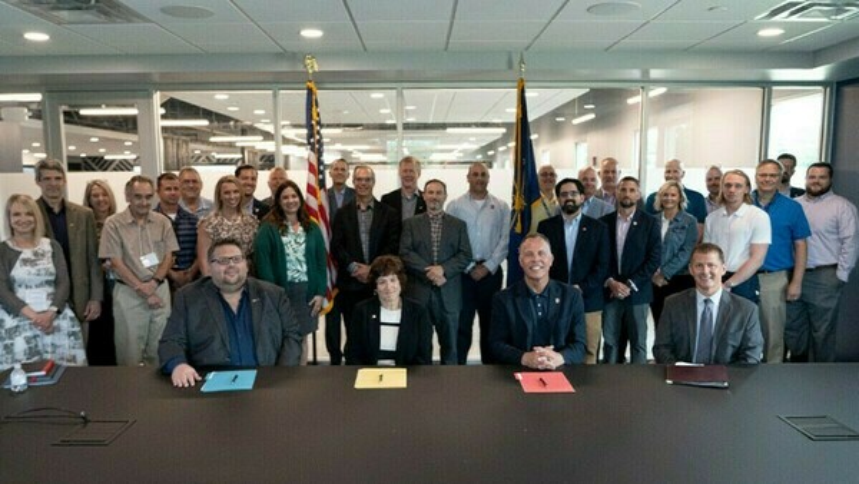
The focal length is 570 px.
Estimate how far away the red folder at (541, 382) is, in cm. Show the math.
Endpoints: (514, 374), (574, 391)
True size: about 22.5 cm
Size in the image = sqrt((574 - 514)^2 + (391 - 374)^2) = 62 px
Depth = focal length * true size / size in the image = 570 * 22.5 / 62 = 206.9 cm
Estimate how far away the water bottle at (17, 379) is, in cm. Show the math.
Endpoints: (17, 363), (19, 392)
True size: about 10.2 cm
Size in the image = sqrt((19 - 17)^2 + (392 - 363)^2) = 29 px
Depth = focal length * true size / size in the image = 570 * 10.2 / 29 = 200.5 cm
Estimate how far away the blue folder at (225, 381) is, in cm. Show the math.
Endpoints: (203, 382), (255, 380)
True size: about 19.2 cm
Size in the image = sqrt((255 - 203)^2 + (382 - 380)^2) = 52 px
Depth = focal length * true size / size in the image = 570 * 19.2 / 52 = 210.5 cm
